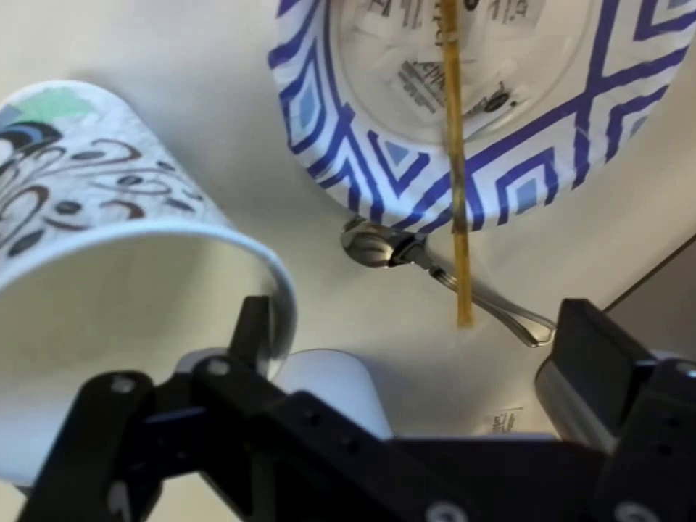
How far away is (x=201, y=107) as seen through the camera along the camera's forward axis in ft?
0.69

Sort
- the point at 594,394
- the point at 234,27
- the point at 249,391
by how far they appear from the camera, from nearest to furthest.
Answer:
the point at 249,391
the point at 594,394
the point at 234,27

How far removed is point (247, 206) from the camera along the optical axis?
0.793 feet

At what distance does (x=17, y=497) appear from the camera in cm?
33.7

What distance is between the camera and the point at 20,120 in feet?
0.55

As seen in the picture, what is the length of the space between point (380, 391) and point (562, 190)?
0.571 ft

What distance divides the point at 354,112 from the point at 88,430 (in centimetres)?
16.3

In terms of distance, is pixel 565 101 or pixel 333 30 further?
pixel 565 101

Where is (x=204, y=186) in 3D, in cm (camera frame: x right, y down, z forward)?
(-6.4, -3.3, 23.2)

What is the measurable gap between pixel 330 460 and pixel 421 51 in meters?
0.17

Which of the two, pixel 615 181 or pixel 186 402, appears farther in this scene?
pixel 615 181

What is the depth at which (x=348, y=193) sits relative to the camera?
205mm

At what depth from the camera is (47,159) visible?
0.14 m

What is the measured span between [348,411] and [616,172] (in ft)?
0.58

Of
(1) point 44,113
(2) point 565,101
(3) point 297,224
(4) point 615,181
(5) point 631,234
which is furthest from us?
(5) point 631,234

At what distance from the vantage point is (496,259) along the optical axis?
29.1 cm

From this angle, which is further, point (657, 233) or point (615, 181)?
point (657, 233)

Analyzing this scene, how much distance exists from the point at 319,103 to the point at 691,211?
8.69 inches

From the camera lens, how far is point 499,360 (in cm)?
34.2

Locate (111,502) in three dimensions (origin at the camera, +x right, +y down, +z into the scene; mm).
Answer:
(-36, 37, 78)

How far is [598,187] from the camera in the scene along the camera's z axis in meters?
0.28

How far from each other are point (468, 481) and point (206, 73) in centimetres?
17.7

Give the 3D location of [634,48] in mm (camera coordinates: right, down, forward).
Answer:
(106, -79, 205)
